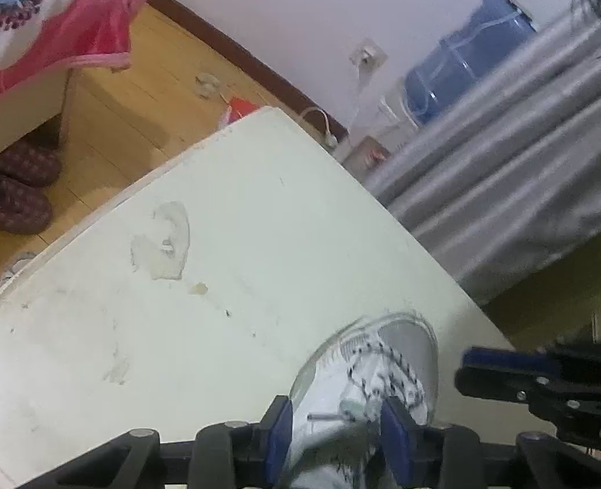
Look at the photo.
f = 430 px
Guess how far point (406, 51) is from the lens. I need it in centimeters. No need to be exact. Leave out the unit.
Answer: 113
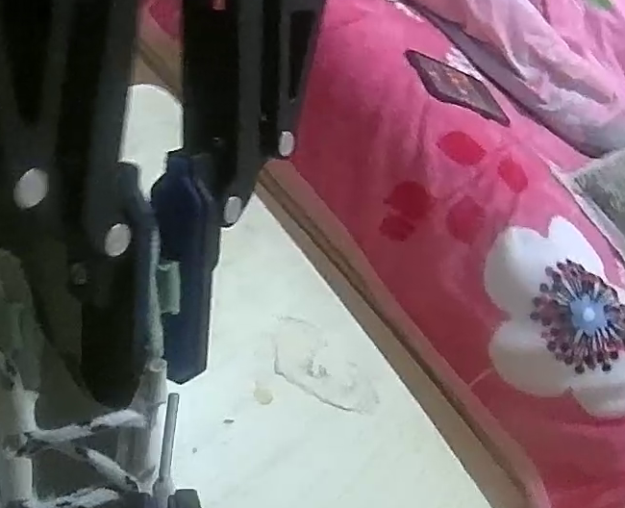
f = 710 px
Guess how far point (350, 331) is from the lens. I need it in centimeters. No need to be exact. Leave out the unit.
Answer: 39
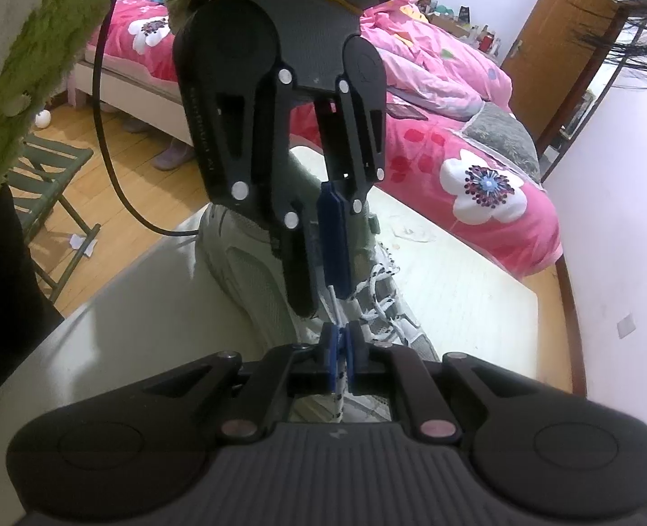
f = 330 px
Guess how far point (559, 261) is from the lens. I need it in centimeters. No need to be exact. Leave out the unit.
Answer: 164
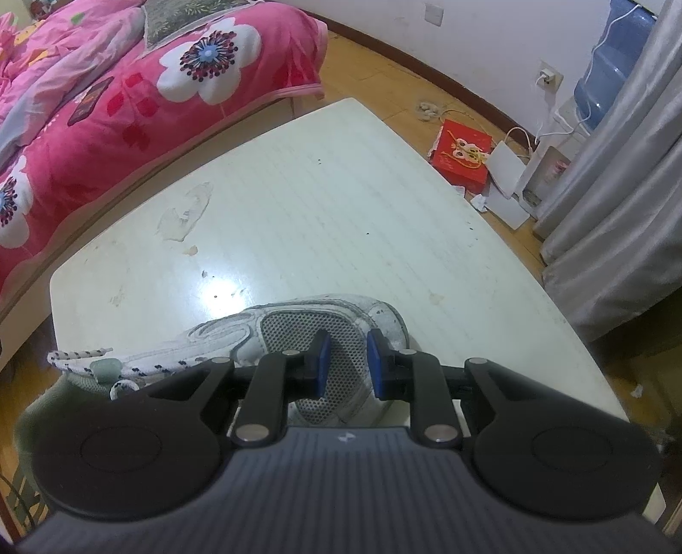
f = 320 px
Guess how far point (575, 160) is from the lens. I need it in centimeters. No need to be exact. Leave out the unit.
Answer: 61
